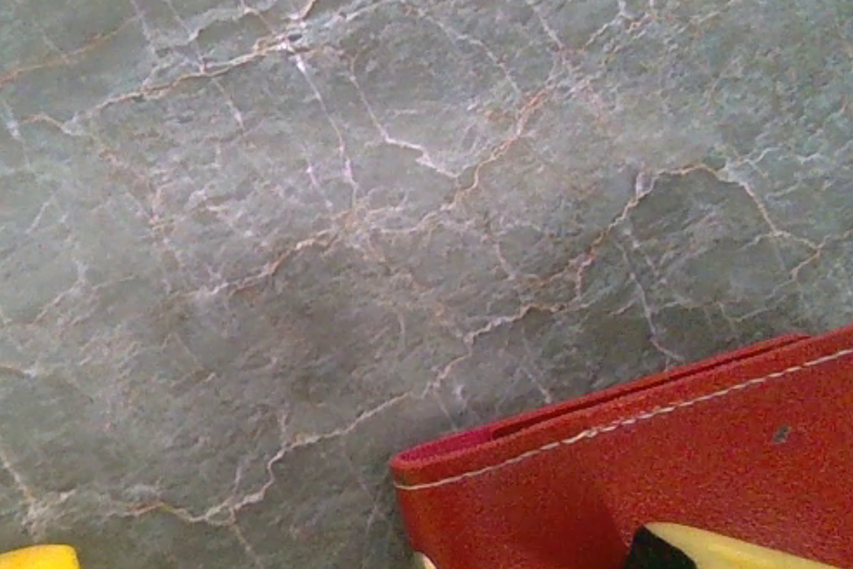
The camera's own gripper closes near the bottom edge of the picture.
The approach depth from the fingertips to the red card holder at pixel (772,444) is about 0.9 centimeters.
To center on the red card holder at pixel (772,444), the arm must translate right.
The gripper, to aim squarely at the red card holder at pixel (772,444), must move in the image up.
